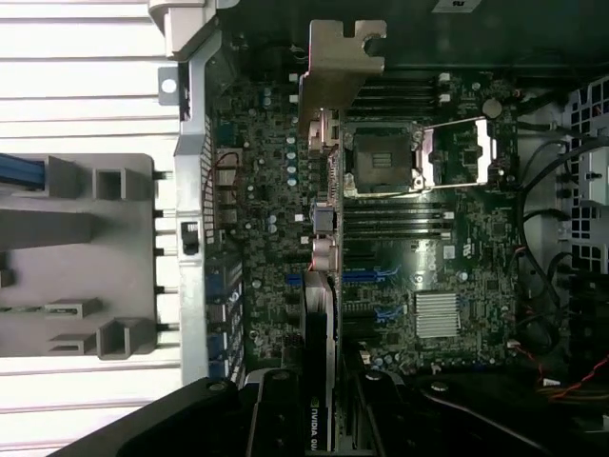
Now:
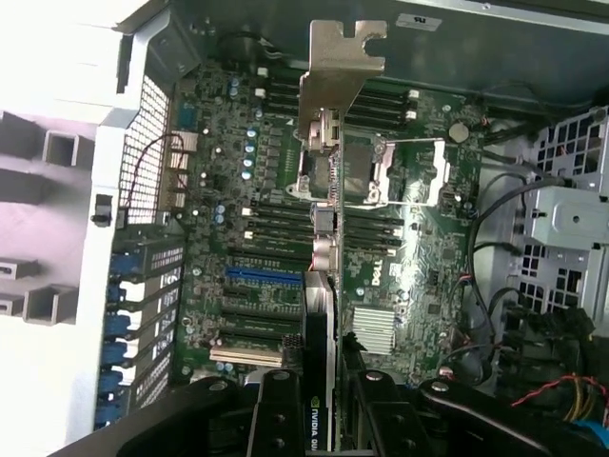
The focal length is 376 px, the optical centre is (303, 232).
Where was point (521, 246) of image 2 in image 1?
[567, 209]
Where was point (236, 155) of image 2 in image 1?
[278, 164]
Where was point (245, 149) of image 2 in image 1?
[286, 157]
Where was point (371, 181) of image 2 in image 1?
[414, 169]
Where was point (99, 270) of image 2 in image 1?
[194, 296]
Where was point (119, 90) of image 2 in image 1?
[182, 118]
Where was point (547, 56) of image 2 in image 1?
[583, 19]
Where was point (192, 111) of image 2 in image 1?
[229, 127]
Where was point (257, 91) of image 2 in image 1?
[291, 98]
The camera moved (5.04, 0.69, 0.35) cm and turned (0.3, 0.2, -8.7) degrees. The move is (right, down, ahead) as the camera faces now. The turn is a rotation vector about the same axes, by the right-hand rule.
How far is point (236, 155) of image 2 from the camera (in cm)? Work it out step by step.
Same point in image 1: (278, 164)
Lens distortion: small
With the camera's turn undone = (278, 164) rotated by (-0.3, -0.2, 8.7) degrees = (287, 163)
Parallax in x = 287 − 236 = 51 px
Pixels from centre = 287 − 303 = -16 px
Depth = (focal length × move right − pixels from centre × move ahead) ÷ parallax = (376 × 5.04 − (-16) × 0.35) ÷ 51 = (1895.04 − (-5.6)) ÷ 51 = 1900.64 ÷ 51 = 37.3 cm
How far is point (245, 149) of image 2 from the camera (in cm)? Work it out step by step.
Same point in image 1: (286, 157)
Lens distortion: small
With the camera's turn undone = (286, 157) rotated by (-0.3, -0.2, 8.7) degrees = (296, 157)
Parallax in x = 296 − 245 = 51 px
Pixels from centre = 296 − 303 = -7 px
Depth = (focal length × move right − pixels from centre × move ahead) ÷ parallax = (376 × 5.04 − (-7) × 0.35) ÷ 51 = (1895.04 − (-2.45)) ÷ 51 = 1897.49 ÷ 51 = 37.2 cm
